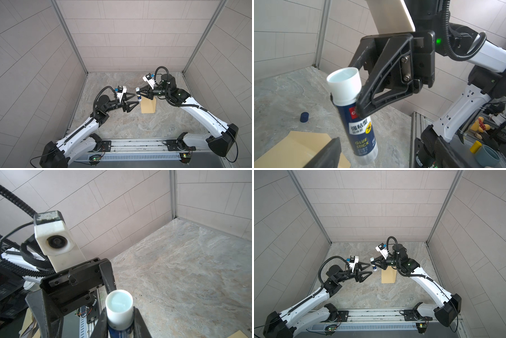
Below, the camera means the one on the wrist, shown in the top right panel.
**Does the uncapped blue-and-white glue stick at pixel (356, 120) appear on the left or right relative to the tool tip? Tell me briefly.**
It's left for the uncapped blue-and-white glue stick at pixel (356, 120).

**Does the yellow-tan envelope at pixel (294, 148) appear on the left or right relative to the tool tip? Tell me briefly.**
It's left for the yellow-tan envelope at pixel (294, 148).

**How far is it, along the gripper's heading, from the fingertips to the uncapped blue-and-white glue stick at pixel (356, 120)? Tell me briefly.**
Looks like 0.4 inches.

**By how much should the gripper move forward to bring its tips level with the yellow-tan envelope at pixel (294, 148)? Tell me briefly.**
6.9 inches forward.

